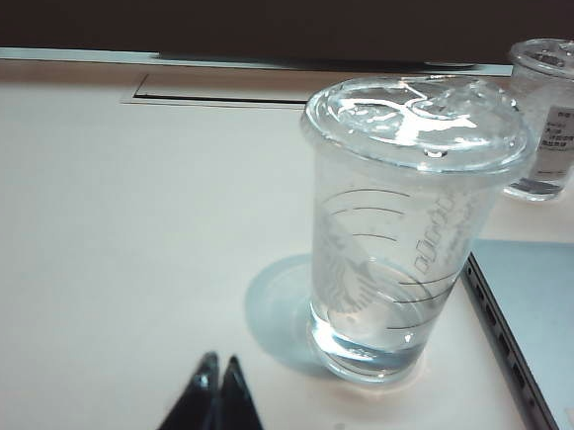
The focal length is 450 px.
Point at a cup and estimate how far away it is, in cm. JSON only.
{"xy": [541, 81], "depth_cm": 36.7}
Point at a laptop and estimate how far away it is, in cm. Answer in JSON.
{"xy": [520, 281], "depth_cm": 29.6}
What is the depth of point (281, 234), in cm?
35.9
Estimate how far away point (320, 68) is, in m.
0.707
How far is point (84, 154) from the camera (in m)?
0.454
